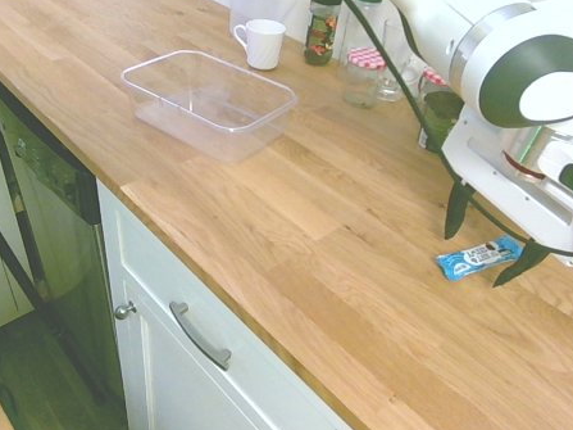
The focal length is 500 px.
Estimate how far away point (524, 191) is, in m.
0.521
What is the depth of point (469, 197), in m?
0.598
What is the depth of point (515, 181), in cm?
52.8
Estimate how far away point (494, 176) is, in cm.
55.1
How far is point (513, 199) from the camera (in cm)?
53.6
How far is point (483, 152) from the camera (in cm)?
55.8
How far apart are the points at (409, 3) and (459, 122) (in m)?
0.182
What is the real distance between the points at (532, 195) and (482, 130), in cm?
8.7
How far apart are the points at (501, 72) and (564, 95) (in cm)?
5.6
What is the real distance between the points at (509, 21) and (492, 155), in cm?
19.4
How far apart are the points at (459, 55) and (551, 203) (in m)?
0.194
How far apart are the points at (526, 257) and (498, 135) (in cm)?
13.7
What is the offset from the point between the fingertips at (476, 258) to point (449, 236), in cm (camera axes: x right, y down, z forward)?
-2.7, -2.5, 1.8
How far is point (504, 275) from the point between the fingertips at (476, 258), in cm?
5.0
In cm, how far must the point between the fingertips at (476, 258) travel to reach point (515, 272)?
6.5
